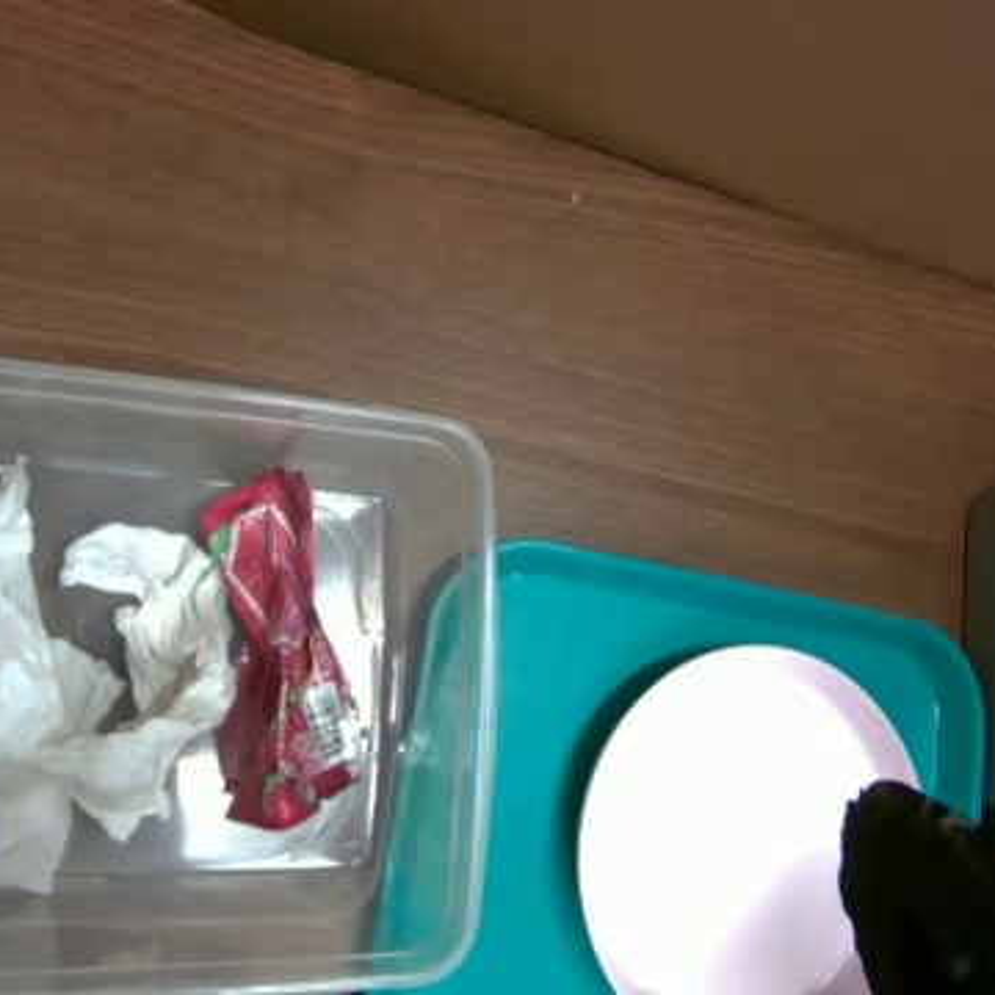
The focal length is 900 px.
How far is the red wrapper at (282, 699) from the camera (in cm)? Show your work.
True span ≈ 13.0 cm
Edge pixels: (250, 485), (301, 821)
Span in the image = √((301 - 250)² + (821 - 485)²) = 340 px
Distance = focal length × true span / span in the image = 900 × 13.0 / 340 = 34.4 cm
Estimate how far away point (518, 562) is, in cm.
41.6
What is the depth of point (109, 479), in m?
0.37
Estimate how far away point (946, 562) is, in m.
0.50
